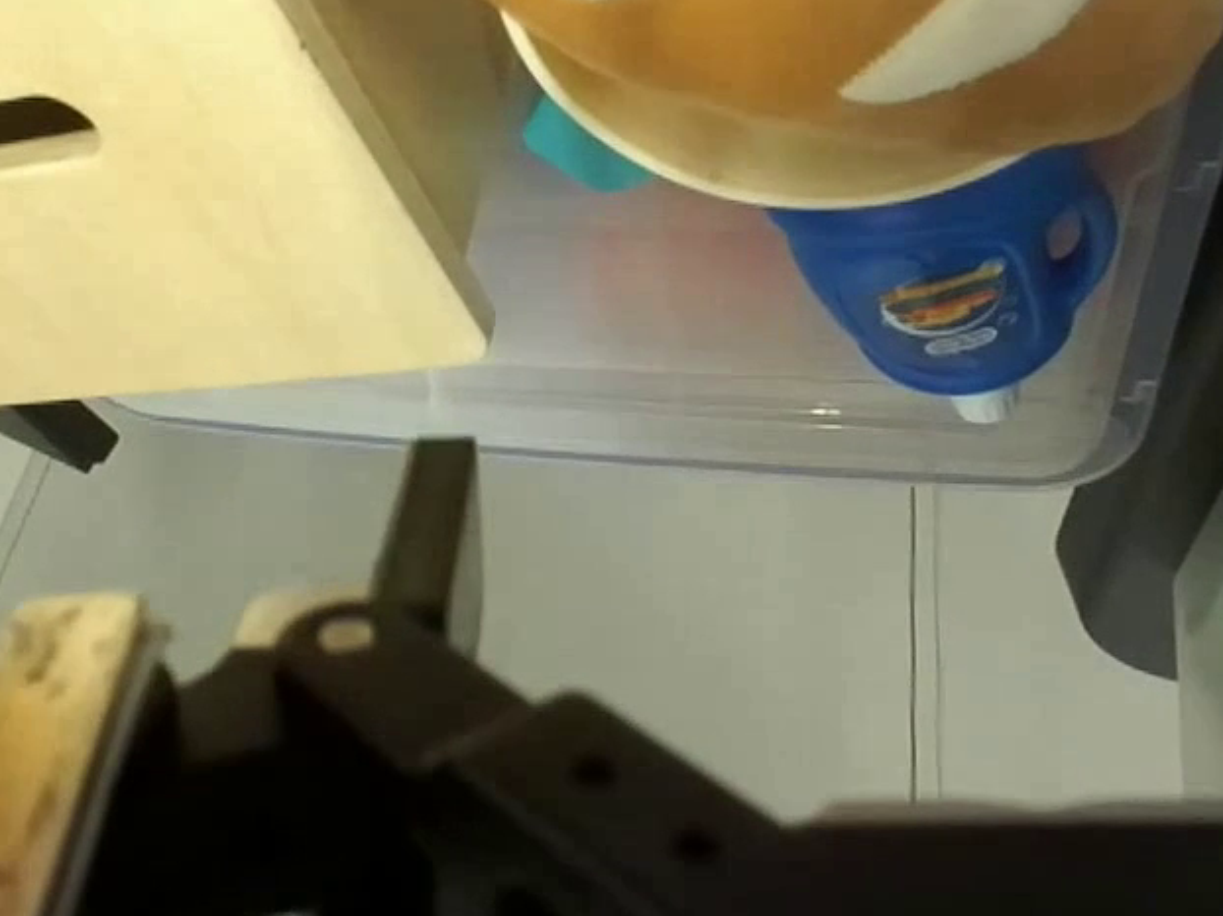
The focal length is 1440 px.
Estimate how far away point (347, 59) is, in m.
0.242
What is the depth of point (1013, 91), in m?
0.224
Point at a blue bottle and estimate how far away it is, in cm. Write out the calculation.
Location: (940, 280)
Opposite edges: (843, 325), (1108, 266)
Apparent size = sqrt((1108 - 843)**2 + (325 - 266)**2) = 271 px
Physical size ~ 7.2 cm
Distance = focal length * physical size / apparent size = 1440 * 7.2 / 271 = 38.3 cm
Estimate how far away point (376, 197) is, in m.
0.254
